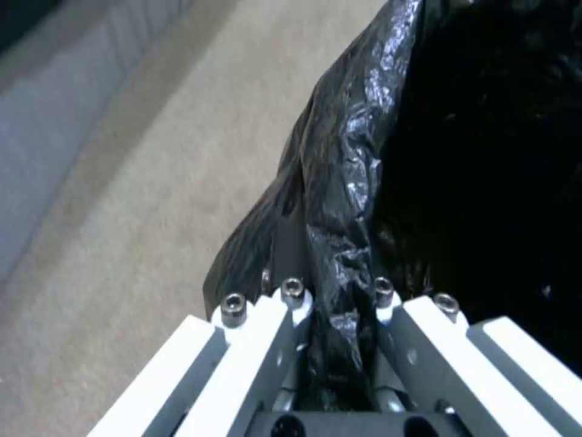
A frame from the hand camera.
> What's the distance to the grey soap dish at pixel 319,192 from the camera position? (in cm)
I can't find the grey soap dish in this picture.
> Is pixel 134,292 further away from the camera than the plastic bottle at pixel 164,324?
I don't see any plastic bottle in this image.
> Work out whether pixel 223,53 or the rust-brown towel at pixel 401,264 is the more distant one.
This image doesn't seem to have a rust-brown towel in it.
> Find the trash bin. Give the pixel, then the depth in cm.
473,152, 20.7 cm
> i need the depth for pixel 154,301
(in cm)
Approximately 42.7 cm.
